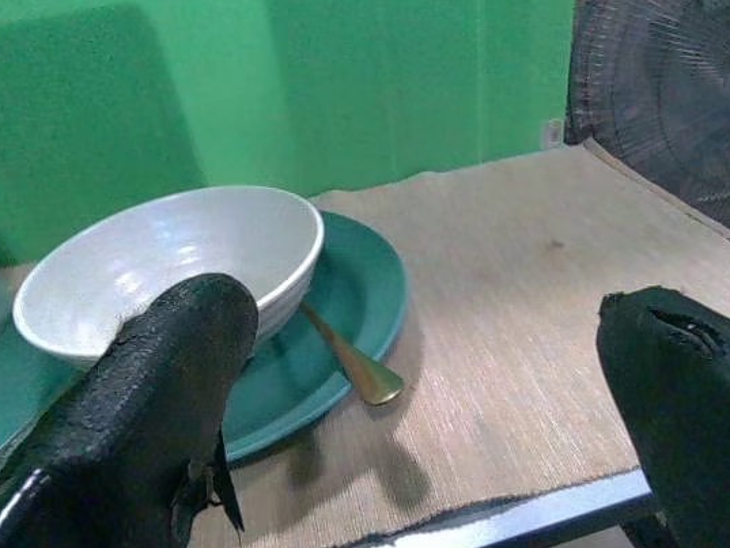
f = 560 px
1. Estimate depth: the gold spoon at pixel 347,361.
About 25.7 centimeters
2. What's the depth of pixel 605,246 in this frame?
About 36.9 centimeters
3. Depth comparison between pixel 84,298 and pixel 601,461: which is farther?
Pixel 84,298
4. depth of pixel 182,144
About 44.3 centimeters
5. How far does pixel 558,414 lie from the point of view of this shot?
About 25.9 centimeters
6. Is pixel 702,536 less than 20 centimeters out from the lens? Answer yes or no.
Yes
